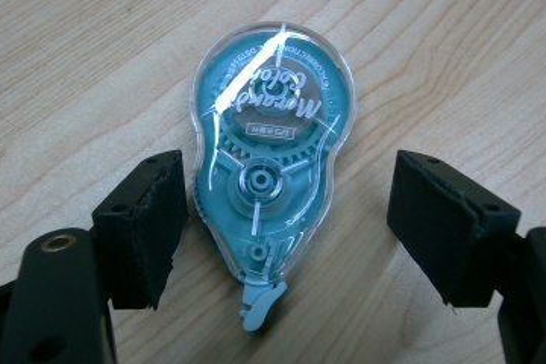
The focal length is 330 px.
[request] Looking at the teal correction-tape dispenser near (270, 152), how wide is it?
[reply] about 3.7 centimeters
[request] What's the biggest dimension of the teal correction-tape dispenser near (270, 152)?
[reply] about 8.0 centimeters
